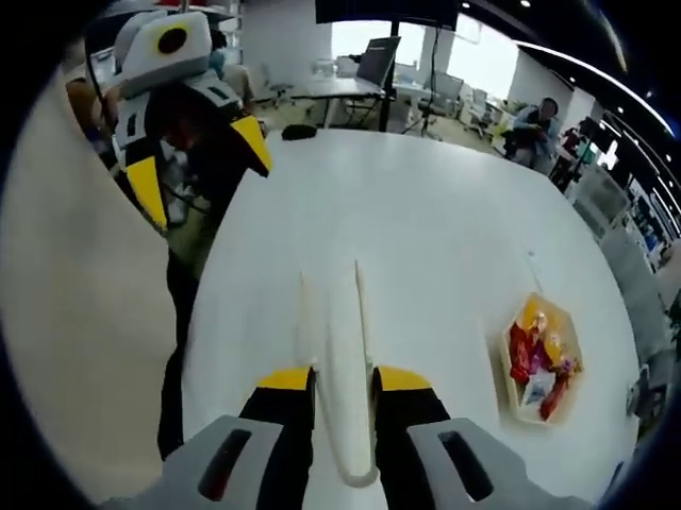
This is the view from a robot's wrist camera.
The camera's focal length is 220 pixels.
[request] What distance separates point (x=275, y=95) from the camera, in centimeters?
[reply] 305.6 cm
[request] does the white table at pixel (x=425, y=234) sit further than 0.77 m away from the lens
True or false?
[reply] false
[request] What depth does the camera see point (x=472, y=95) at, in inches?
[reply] 108.8 in
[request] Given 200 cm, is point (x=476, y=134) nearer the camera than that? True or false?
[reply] false
